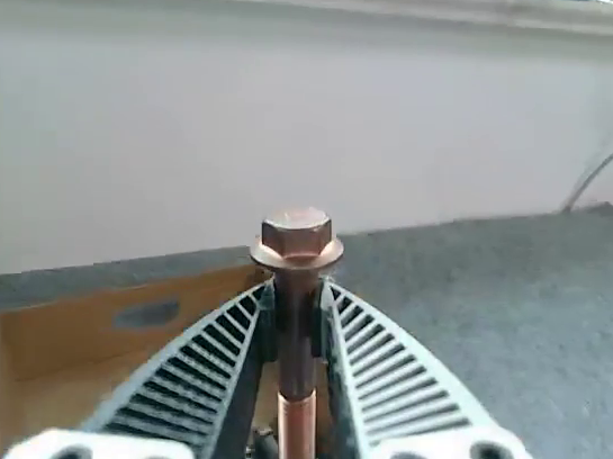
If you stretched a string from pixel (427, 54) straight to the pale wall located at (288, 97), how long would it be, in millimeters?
137 millimeters

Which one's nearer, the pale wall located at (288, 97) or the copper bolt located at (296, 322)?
the copper bolt

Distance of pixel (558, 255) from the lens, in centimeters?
58.9 centimeters

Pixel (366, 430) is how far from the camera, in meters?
0.080 meters

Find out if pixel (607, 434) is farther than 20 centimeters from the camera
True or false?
true

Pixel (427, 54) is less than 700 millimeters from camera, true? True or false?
true

